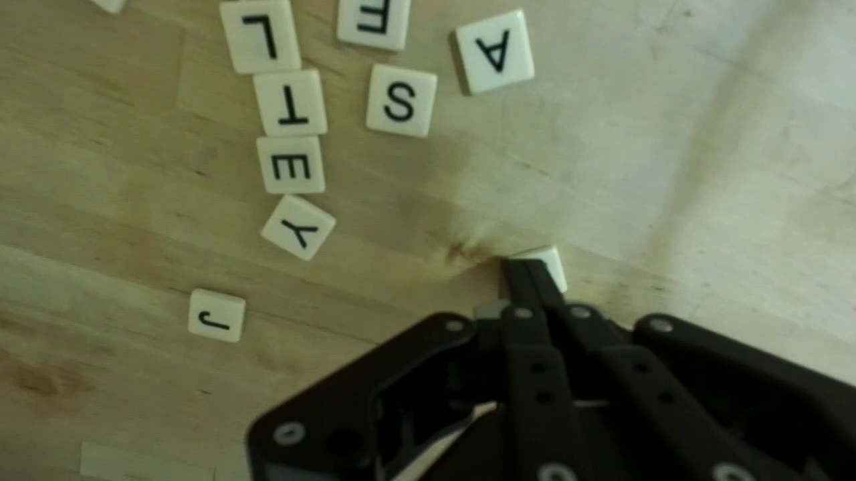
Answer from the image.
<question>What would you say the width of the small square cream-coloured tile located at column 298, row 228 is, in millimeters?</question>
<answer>19 millimeters.</answer>
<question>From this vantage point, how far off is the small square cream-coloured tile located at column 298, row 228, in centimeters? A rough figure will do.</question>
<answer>16 centimeters.</answer>
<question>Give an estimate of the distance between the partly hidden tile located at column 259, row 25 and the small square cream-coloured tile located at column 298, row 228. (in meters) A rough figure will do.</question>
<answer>0.06 meters.</answer>
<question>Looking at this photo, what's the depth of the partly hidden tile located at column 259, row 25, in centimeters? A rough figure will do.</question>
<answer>13 centimeters.</answer>
